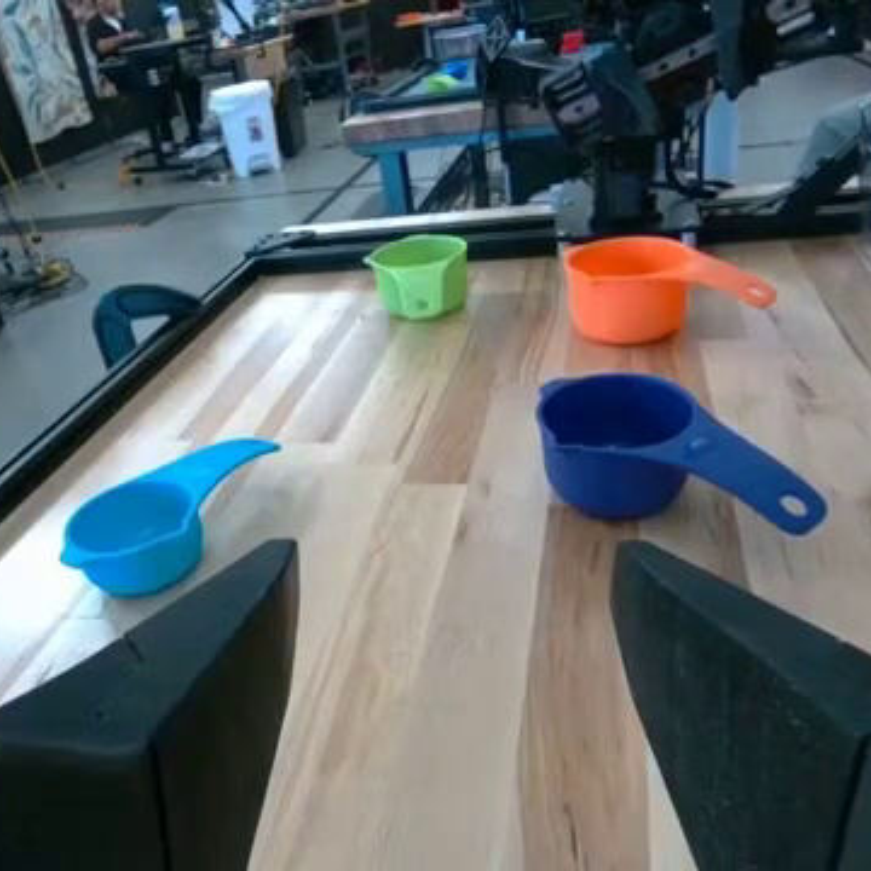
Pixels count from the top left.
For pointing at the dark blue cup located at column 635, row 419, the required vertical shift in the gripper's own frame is down.
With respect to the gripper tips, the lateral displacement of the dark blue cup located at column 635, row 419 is 11.2 centimeters to the right.
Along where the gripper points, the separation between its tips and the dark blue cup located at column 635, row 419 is 28.7 centimeters.
